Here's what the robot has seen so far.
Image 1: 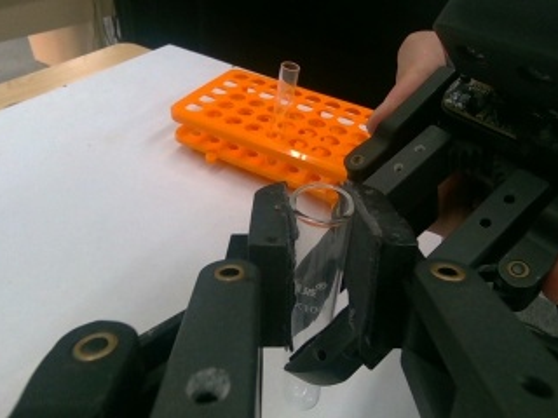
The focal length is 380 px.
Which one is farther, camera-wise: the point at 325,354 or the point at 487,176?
The point at 487,176.
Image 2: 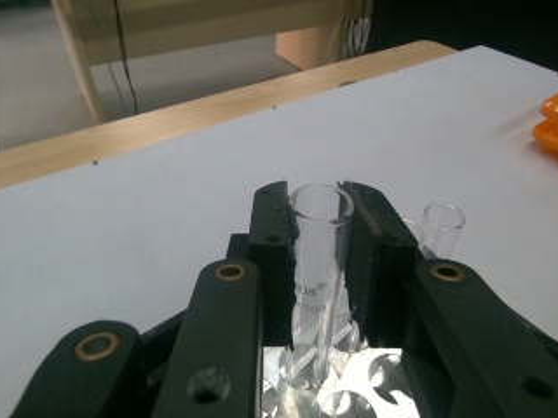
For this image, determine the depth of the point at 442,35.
1.333 meters.
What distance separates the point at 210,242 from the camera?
0.277 meters.
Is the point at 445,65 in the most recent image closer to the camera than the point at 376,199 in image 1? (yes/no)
No.
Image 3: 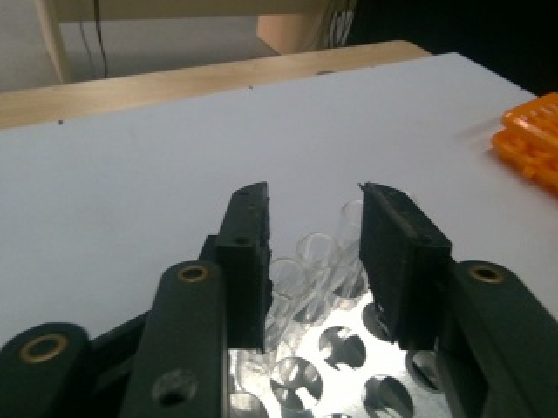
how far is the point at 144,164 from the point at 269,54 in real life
1.958 meters.
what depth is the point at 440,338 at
0.079 meters.
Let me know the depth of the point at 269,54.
2.086 meters.
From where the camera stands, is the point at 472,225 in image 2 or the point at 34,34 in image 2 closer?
The point at 472,225 in image 2.
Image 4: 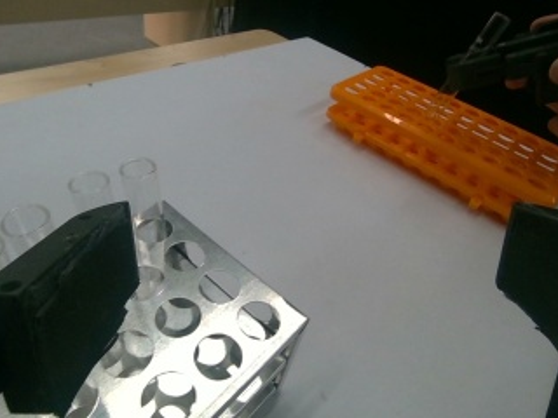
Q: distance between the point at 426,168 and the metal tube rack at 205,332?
0.307 meters.
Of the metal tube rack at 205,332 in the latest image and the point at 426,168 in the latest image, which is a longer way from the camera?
The point at 426,168 in the latest image.
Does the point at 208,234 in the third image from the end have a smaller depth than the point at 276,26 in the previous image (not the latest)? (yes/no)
Yes.
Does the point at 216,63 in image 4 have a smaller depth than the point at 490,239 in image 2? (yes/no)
No.
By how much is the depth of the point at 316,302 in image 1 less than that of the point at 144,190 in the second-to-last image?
0.187 meters.
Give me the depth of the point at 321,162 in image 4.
0.385 meters.
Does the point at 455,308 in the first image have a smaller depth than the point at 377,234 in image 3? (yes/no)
Yes.
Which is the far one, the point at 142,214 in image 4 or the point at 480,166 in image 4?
The point at 480,166 in image 4.
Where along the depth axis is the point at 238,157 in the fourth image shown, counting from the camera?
0.367 meters.
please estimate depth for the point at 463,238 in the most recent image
0.340 meters.
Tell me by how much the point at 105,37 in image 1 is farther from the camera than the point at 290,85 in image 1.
1.317 meters.
